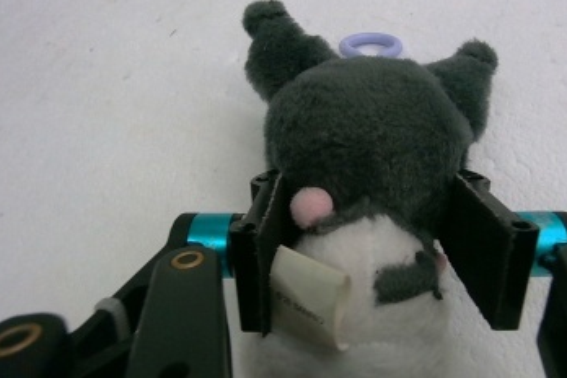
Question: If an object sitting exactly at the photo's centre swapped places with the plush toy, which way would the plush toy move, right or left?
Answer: left

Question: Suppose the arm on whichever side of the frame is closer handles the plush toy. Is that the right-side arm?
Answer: yes

